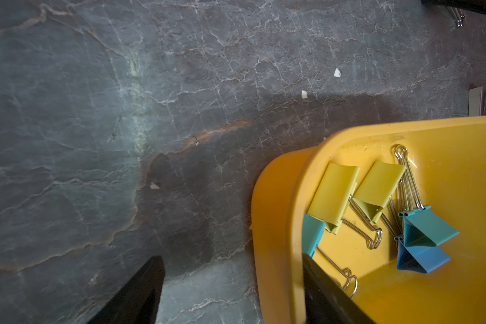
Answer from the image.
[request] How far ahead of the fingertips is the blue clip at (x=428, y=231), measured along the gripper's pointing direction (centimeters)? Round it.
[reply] 6 cm
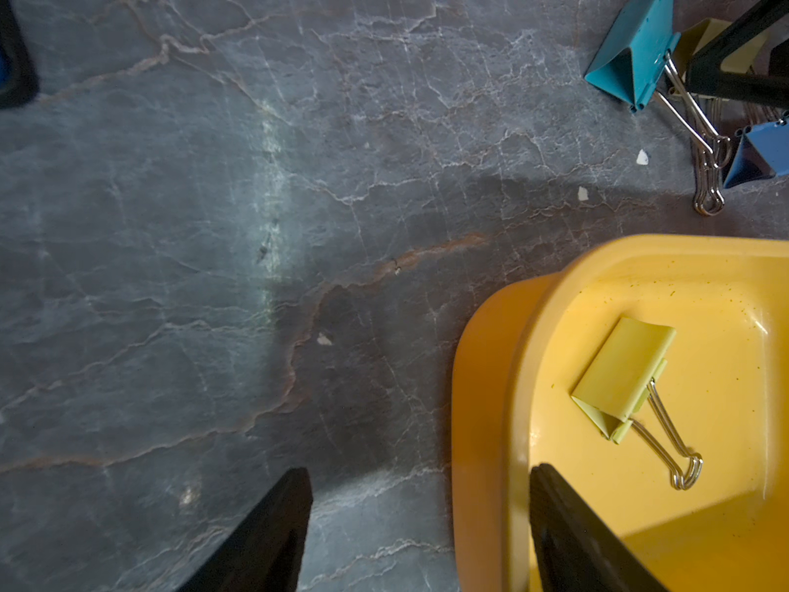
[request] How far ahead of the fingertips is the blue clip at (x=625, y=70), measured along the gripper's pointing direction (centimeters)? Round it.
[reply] 14 cm
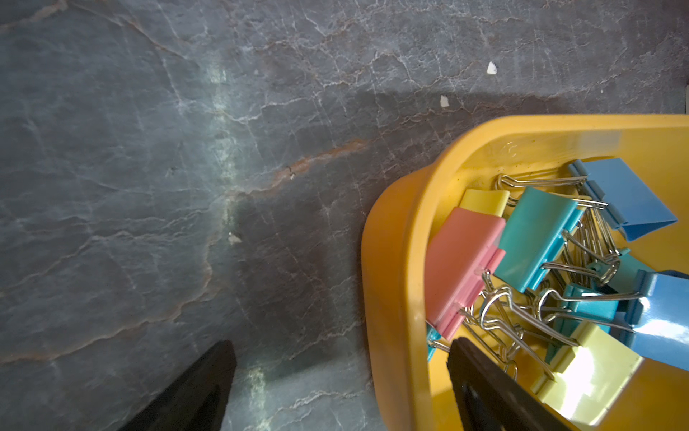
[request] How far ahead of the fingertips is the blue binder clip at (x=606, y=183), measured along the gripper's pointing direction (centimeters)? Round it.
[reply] 9 cm
